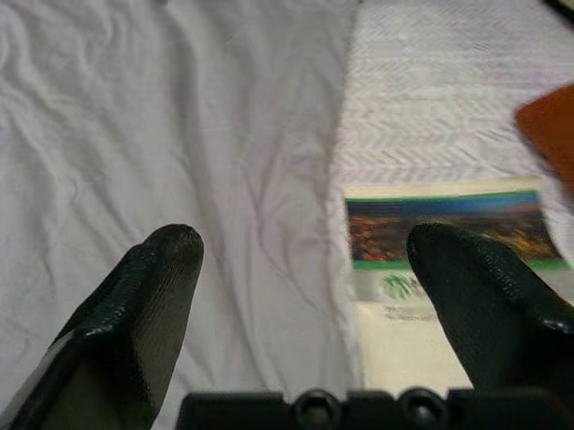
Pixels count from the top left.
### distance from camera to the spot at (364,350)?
The camera is 28.2 cm from the spot at (364,350).

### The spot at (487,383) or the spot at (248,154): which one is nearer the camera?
The spot at (487,383) is closer.

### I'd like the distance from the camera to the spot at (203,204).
The depth is 30.4 cm.

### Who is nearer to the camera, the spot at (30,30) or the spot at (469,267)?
The spot at (469,267), I think.

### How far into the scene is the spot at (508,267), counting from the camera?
Estimated at 7.0 cm.

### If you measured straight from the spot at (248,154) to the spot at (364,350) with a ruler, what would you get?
Around 23.7 cm, point to point.

